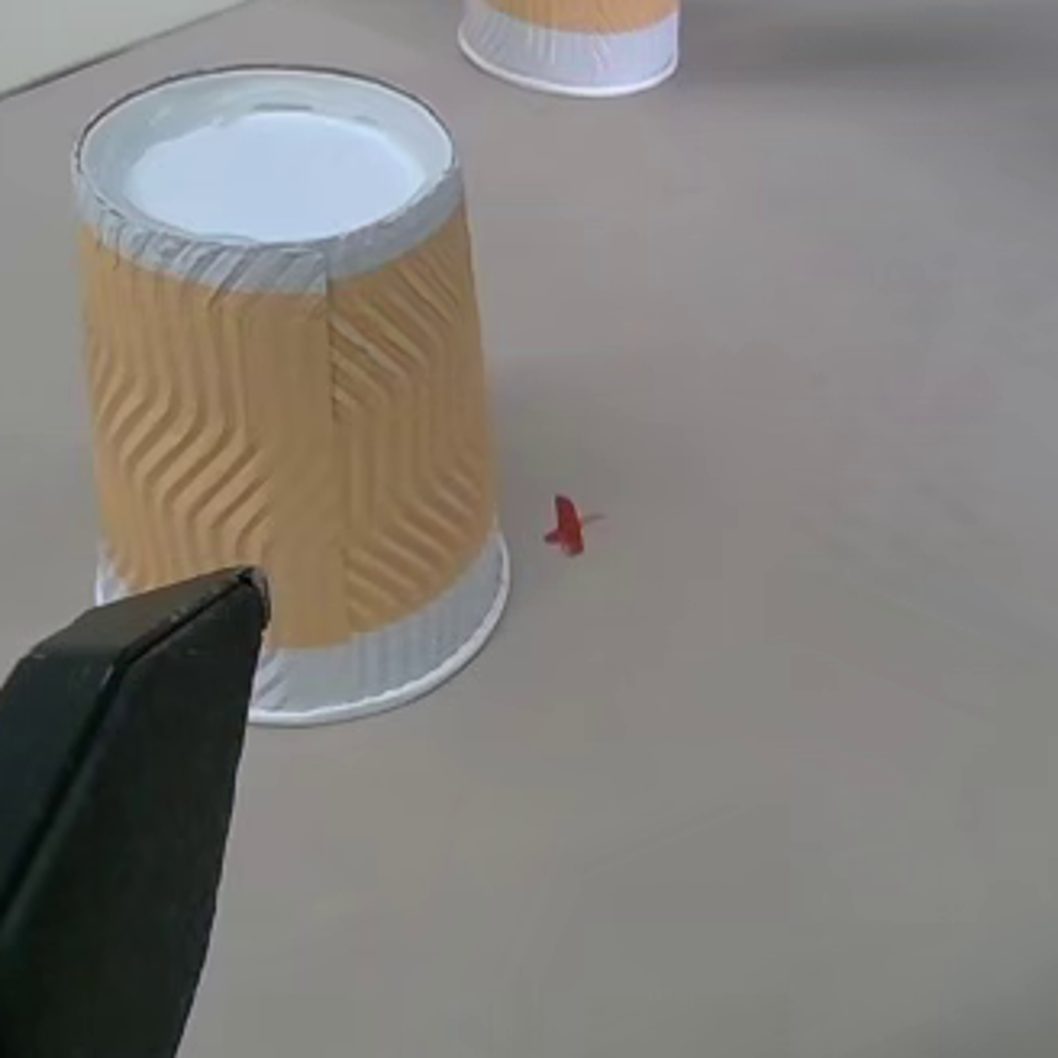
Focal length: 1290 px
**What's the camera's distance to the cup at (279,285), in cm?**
That's 16.7 centimetres.

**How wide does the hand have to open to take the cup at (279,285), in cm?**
Around 5.9 centimetres, I'd say.

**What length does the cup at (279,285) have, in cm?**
Looks like 10.3 centimetres.

